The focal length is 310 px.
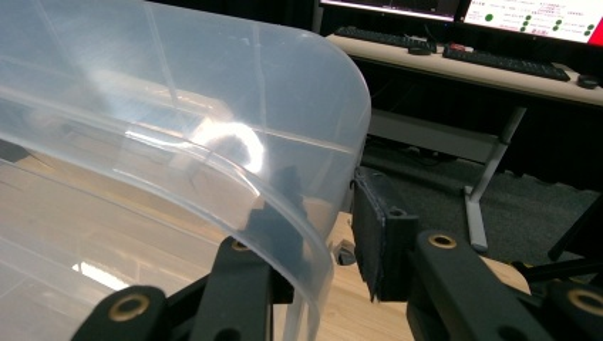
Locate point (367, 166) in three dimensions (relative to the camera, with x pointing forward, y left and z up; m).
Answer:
(1.863, -0.407, 0.027)

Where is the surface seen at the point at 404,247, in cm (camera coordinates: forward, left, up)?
(7.2, -2.4, -1.8)

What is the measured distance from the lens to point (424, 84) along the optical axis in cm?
103.9

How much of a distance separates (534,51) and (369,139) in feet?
3.308

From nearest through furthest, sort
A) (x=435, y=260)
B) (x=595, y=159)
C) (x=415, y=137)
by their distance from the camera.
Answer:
(x=435, y=260), (x=415, y=137), (x=595, y=159)

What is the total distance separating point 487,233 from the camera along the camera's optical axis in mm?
1481

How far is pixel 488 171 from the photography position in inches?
59.63

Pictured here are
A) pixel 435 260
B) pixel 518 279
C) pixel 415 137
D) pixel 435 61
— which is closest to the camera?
pixel 435 260

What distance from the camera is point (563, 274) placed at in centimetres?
107.0

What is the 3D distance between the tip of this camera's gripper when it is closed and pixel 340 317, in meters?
0.281

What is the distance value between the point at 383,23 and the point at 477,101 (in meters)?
0.750

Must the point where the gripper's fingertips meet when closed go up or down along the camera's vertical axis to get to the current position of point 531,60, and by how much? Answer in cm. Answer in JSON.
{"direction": "up", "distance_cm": 47.7}

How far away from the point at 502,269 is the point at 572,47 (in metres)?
1.345

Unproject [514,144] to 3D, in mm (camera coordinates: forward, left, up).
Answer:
(1858, -1298, 165)

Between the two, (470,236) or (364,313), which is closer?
(364,313)

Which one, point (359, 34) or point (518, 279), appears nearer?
point (518, 279)

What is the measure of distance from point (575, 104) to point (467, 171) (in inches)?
41.08

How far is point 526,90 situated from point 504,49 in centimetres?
52.2

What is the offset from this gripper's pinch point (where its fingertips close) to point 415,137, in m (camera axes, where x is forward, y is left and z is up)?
(1.505, -0.599, 0.189)

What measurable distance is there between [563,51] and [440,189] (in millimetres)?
821

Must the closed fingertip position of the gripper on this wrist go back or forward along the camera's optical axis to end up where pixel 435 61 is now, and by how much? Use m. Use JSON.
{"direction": "forward", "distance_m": 1.004}

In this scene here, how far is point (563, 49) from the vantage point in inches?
50.91

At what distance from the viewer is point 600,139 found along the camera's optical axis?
1727mm

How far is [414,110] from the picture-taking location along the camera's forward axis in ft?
6.076

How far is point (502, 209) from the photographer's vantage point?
165.2cm

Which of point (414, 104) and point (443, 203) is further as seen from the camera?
point (414, 104)

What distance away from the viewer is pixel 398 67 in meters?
1.040
